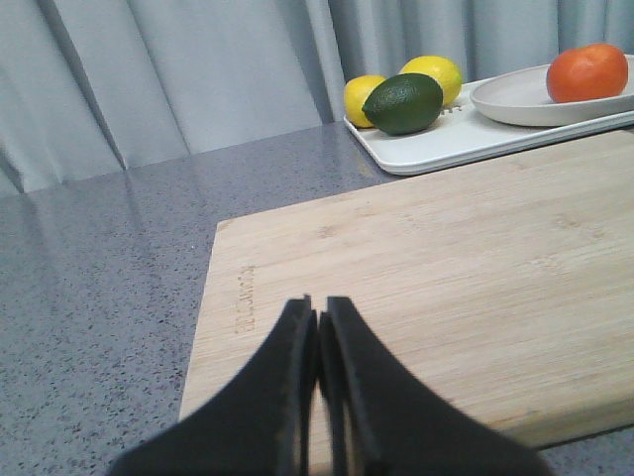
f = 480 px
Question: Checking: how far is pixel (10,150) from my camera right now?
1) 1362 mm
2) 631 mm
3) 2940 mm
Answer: 2)

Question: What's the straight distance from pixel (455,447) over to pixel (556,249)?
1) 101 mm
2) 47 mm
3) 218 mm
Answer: 3)

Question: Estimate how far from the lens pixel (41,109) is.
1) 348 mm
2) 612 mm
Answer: 2)

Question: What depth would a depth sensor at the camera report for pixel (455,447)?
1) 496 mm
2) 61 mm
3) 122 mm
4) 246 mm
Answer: 2)

